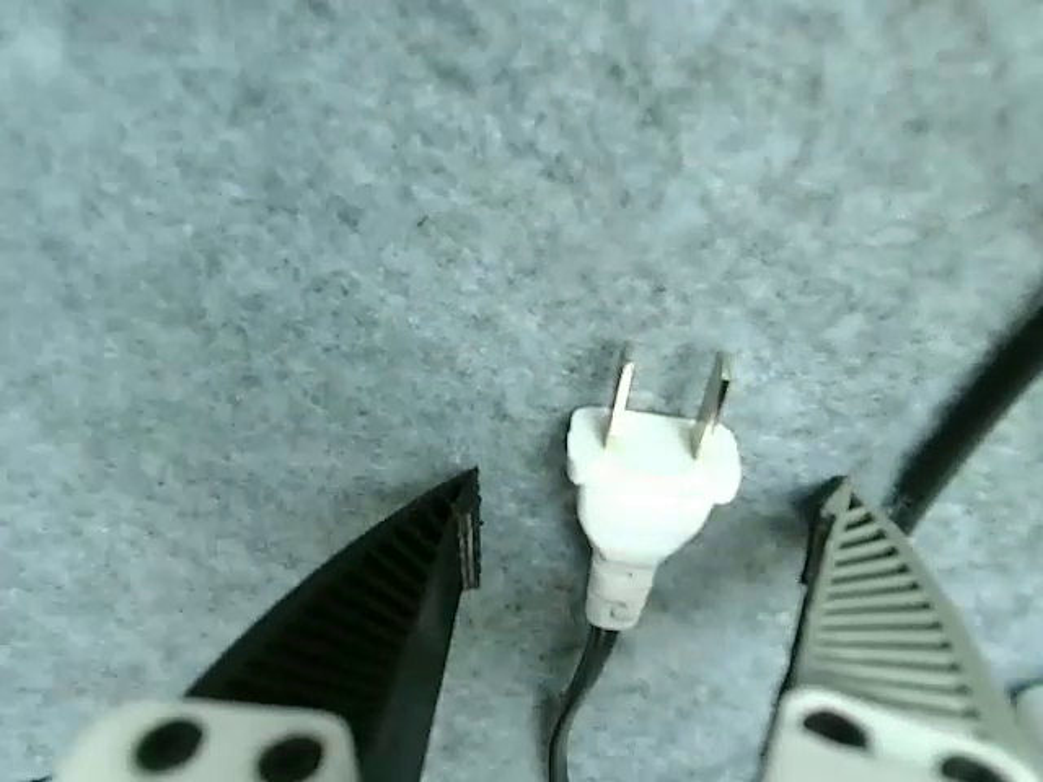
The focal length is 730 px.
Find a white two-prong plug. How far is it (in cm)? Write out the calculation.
Position in the image: (649, 473)
Edges: (578, 498), (738, 480)
Size in the image = sqrt((738 - 578)^2 + (498 - 480)^2) = 161 px
Real size: about 2.3 cm
Distance from the camera = focal length * real size / size in the image = 730 * 2.3 / 161 = 10.4 cm
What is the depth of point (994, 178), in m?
0.08
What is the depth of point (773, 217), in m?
0.09
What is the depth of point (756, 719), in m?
0.14
